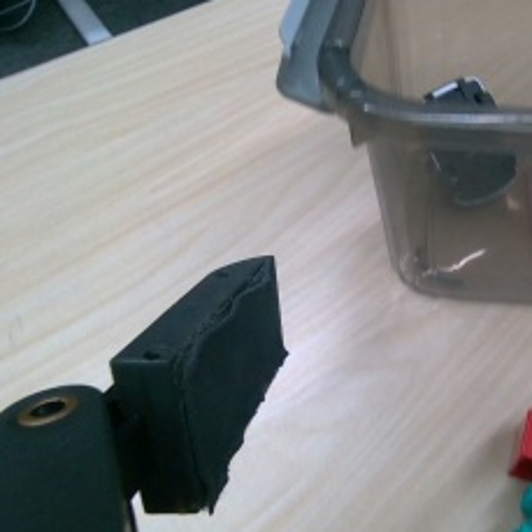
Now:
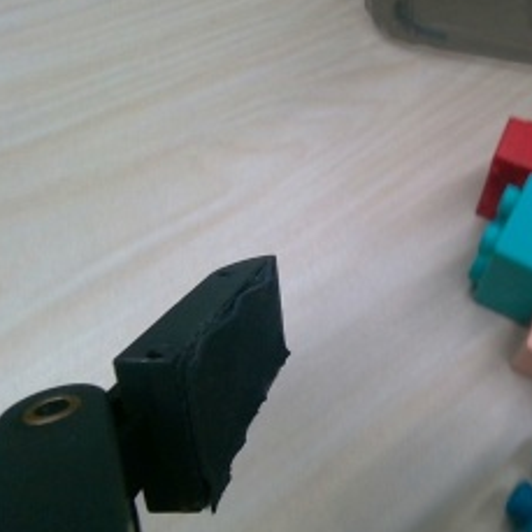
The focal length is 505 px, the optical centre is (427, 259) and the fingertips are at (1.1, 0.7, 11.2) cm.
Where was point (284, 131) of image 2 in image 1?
[338, 404]
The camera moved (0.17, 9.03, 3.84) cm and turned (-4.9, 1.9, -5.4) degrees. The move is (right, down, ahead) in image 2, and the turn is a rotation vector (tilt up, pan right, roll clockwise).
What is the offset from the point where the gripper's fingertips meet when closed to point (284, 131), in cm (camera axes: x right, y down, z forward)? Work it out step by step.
Same point in image 1: (338, 404)
Lens distortion: small
With the camera's turn undone = (338, 404) rotated by (4.9, -1.9, 5.4) degrees = (311, 350)
Parallax in y = 350 - 131 = 219 px
Pixels from centre = 350 - 259 = 91 px
Depth = (focal length × move down - pixels from centre × move ahead) / parallax = (505 × 9.03 - 91 × 3.84) / 219 = (4560.15 - 349.44) / 219 = 4210.71 / 219 = 19.2 cm
Right of the camera = (x - centre x) × depth / focal length = (284 - 427) × 19.2 / 505 = -5.4 cm
Down from the camera = (y - centre y) × depth / focal length = (131 - 259) × 19.2 / 505 = -4.9 cm
Offset = (right, down, depth) - fingertips = (-5.4, -4.9, 19.2) - (1.1, 0.7, 11.2) = (-6.5, -5.6, 8.0) cm
If I closed now, would that point be between the fingertips? no
